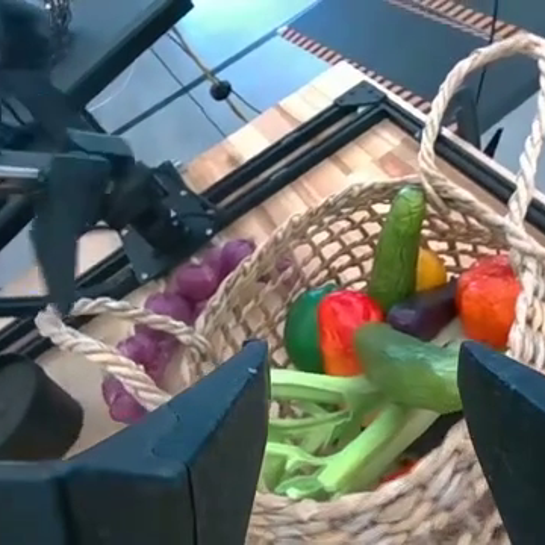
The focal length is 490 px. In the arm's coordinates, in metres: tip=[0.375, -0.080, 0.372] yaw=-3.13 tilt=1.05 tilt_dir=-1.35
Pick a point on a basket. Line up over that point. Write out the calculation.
Basket: at (430, 507)
Going straight down, the gripper lands at: (455, 508)
Error right in the picture ≈ -0.011 m
Error up in the picture ≈ -0.001 m
Picture right, in the arm's axes = (cos(yaw), sin(yaw)) = (cos(-3.13), sin(-3.13)) = (-1.000, -0.012)
Picture up, in the arm's axes = (-sin(yaw), cos(yaw)) = (0.012, -1.000)
Move = error right × picture right + error up × picture up = -0.011 × (-1.000, -0.012) + (-0.001) × (0.012, -1.000) = (0.011, 0.001) m
Target = tip + move = (0.375, -0.080) + (0.011, 0.001) = (0.386, -0.079) m
Length of the move = √(0.011² + 0.001²) = 0.011 m
Lined up to begin with (within 0.02 m)? 0.011 < 0.02, so yes
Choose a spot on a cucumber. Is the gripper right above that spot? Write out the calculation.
Cucumber: at (391, 288)
Going straight down, the gripper lands at: (455, 508)
Error right in the picture ≈ -0.035 m
Error up in the picture ≈ 0.188 m
Picture right, in the arm's axes = (cos(yaw), sin(yaw)) = (cos(-3.13), sin(-3.13)) = (-1.000, -0.012)
Picture up, in the arm's axes = (-sin(yaw), cos(yaw)) = (0.012, -1.000)
Move = error right × picture right + error up × picture up = -0.035 × (-1.000, -0.012) + 0.188 × (0.012, -1.000) = (0.037, -0.188) m
Target = tip + move = (0.375, -0.080) + (0.037, -0.188) = (0.412, -0.268) m
Length of the move = √(0.037² + (-0.188)²) = 0.192 m
Lined up (within 0.02 m)? 0.192 ≥ 0.02, so no
